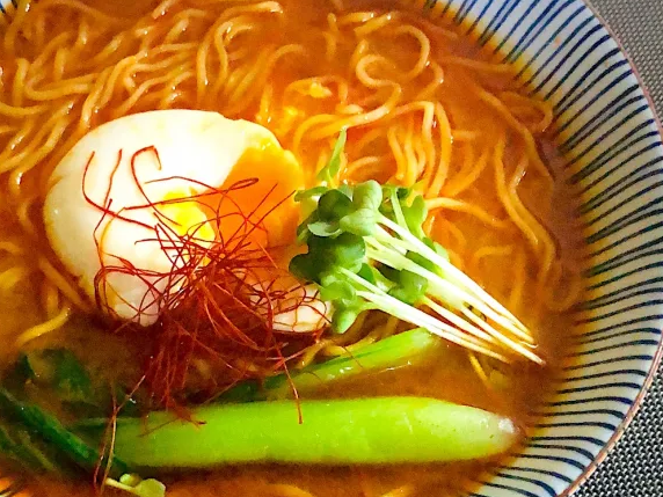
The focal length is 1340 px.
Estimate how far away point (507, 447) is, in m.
0.298
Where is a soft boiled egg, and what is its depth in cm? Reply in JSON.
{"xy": [173, 204], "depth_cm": 31.8}
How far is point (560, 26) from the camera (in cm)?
31.9
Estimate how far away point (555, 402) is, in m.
0.301
